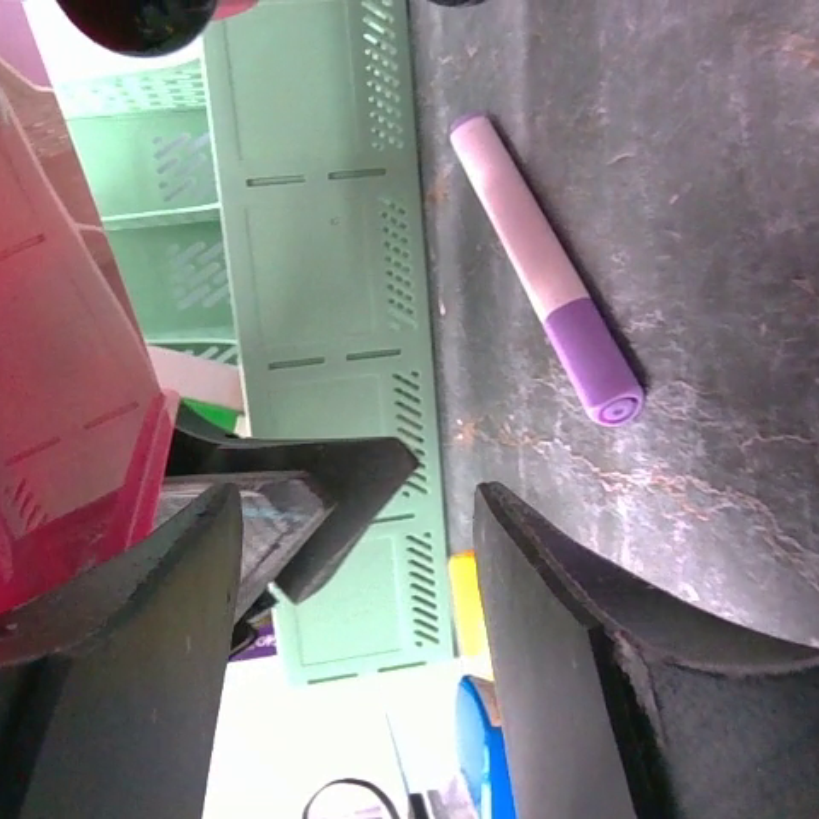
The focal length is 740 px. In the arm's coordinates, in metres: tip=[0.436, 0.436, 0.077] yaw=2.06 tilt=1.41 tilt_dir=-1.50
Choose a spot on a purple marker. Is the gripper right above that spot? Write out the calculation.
Purple marker: pixel (601, 376)
Going straight down, the gripper lands at: (650, 465)
Error right in the image ≈ -0.012 m
Error up in the image ≈ 0.016 m
Image right, in the arm's axes = (cos(yaw), sin(yaw)) = (cos(2.06), sin(2.06)) = (-0.470, 0.883)
Image up, in the arm's axes = (-sin(yaw), cos(yaw)) = (-0.883, -0.470)
Move = error right * image right + error up * image up = -0.012 * (-0.470, 0.883) + 0.016 * (-0.883, -0.470) = (-0.008, -0.018) m
New position = tip + move = (0.436, 0.436) + (-0.008, -0.018) = (0.428, 0.418) m
Distance to move = sqrt((-0.008)^2 + (-0.018)^2) = 0.01970 m
Lined up (within 0.02 m)? 0.01970 < 0.02, so yes
